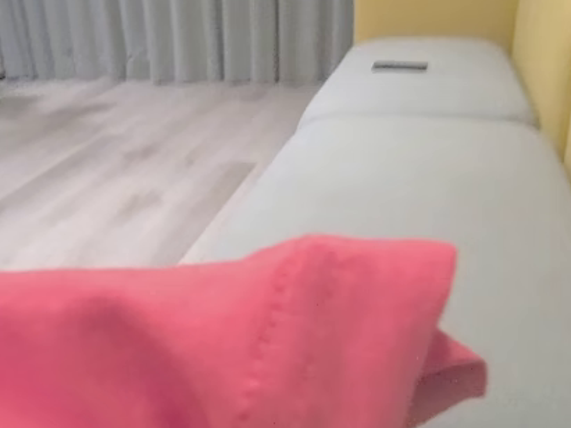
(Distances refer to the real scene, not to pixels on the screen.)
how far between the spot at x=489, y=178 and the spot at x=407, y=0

About 176 cm

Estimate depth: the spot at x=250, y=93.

About 359 cm

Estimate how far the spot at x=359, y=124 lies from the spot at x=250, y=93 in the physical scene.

About 217 cm

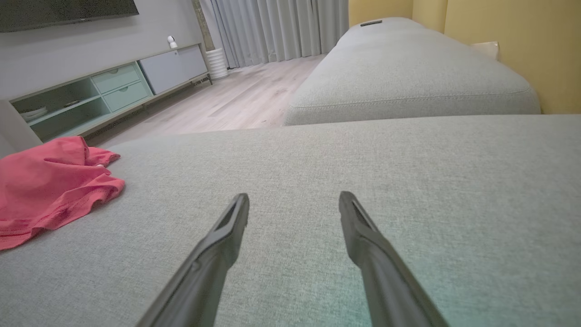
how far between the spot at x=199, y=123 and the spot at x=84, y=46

About 134 cm

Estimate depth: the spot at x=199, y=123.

About 171 cm

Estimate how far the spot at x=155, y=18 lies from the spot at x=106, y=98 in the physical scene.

About 141 cm

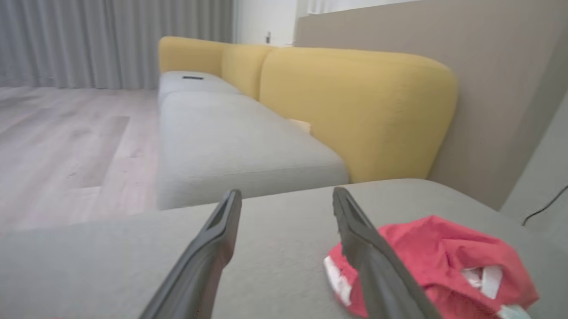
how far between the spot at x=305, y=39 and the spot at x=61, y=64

About 302 cm

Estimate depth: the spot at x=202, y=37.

About 332 cm

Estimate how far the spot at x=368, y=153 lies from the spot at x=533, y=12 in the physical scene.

About 57 cm

